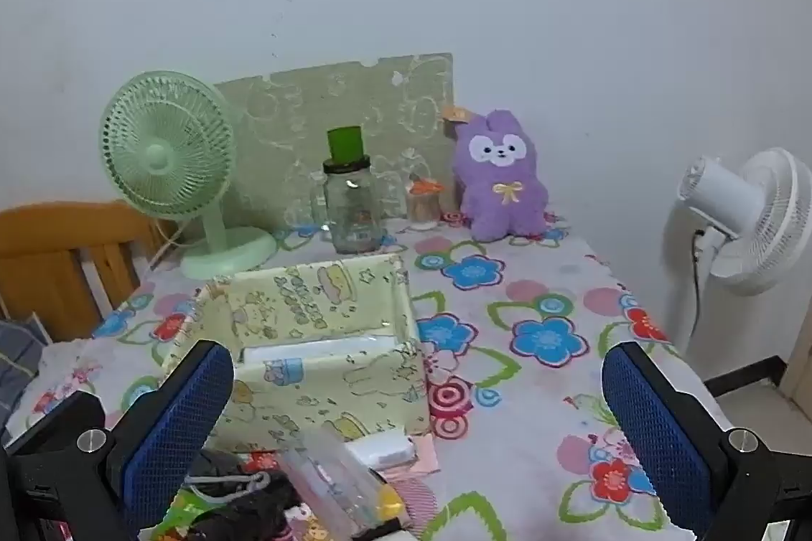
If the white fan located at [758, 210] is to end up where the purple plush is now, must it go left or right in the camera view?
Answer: left
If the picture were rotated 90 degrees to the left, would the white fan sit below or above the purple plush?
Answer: above
